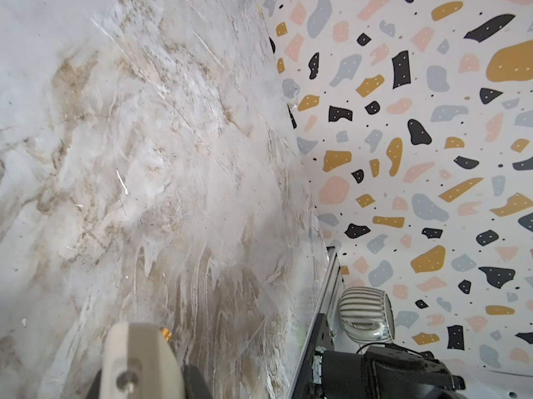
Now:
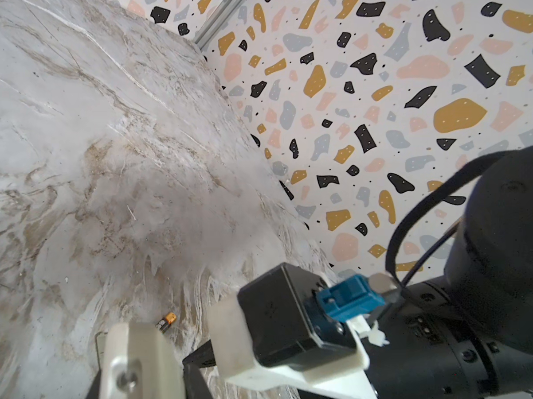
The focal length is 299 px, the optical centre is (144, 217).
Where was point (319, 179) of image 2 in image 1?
[332, 110]
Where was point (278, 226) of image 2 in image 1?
[280, 171]
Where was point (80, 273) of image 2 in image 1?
[46, 304]
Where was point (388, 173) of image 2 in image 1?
[410, 119]
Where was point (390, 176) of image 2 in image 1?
[410, 123]
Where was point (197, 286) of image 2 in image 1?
[195, 275]
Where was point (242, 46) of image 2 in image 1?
out of view
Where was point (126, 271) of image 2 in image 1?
[111, 281]
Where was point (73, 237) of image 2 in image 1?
[34, 244]
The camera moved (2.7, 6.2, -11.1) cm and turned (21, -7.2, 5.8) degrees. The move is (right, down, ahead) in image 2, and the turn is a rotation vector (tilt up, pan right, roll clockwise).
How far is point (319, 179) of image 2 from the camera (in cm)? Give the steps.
Match in image 1: (332, 110)
Lens distortion: small, but non-square pixels can throw off triangulation
Depth ≈ 69.4 cm
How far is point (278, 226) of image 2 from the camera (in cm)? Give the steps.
Match in image 1: (280, 171)
Lens distortion: small
Corrected for the turn = (280, 171) rotated by (-21, 7.2, -5.8) degrees = (329, 266)
Disparity in x = 329 - 278 = 51 px
Pixels from centre = 329 - 144 = 185 px
Depth = (focal length * move right - pixels from centre * move ahead) / disparity = (299 * 2.7 - 185 * (-11.1)) / 51 = (807.3 - (-2053.5)) / 51 = 2860.8 / 51 = 56.1 cm
